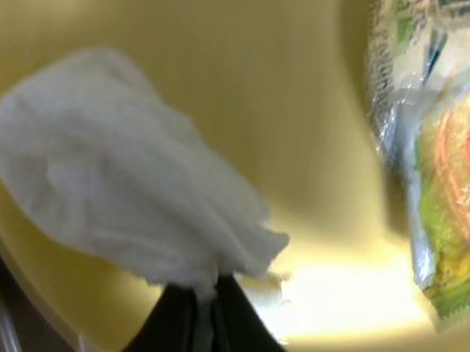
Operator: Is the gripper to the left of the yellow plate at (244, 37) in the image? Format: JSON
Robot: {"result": true}
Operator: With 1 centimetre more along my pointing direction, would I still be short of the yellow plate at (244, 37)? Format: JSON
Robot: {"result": true}
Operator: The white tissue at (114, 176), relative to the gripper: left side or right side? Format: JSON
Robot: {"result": "left"}
